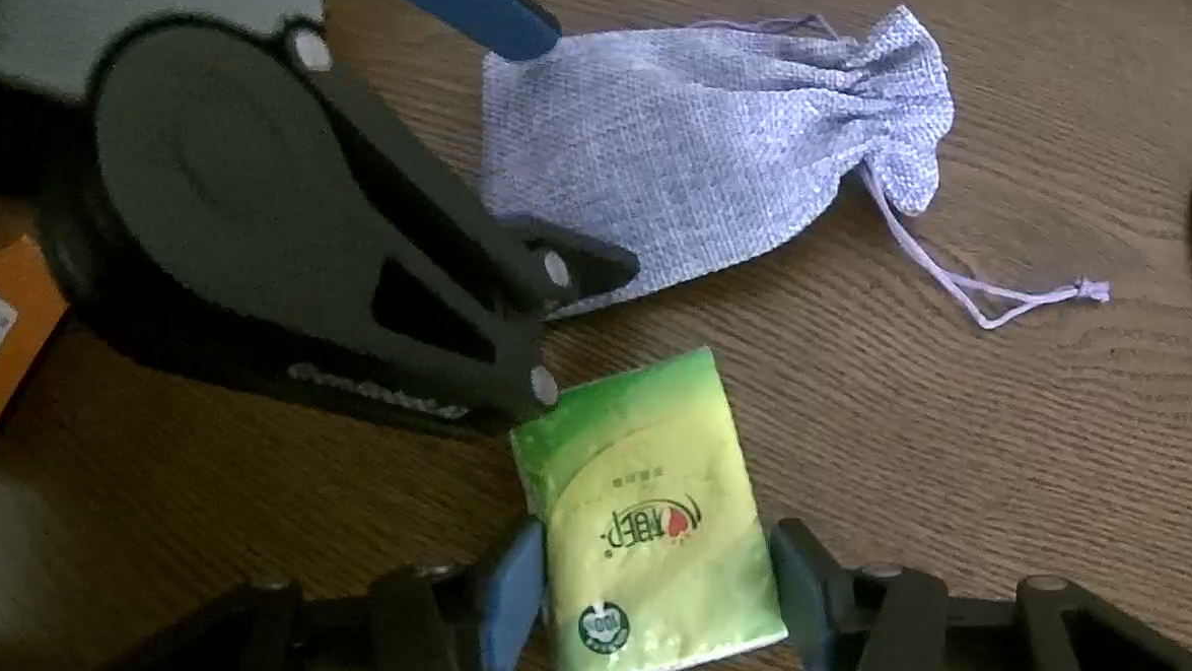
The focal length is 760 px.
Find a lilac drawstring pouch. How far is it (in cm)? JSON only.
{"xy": [696, 147], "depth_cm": 18.0}
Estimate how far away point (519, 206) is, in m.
0.196
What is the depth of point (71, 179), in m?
0.064
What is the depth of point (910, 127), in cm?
18.9
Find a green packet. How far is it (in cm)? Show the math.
Location: (634, 473)
Edge pixels: (602, 380), (679, 669)
Size in pixels = √((679 - 602)² + (669 - 380)²) = 299 px
Physical size ≈ 5.9 cm
Depth = focal length · physical size / size in pixels = 760 · 5.9 / 299 = 15.0 cm
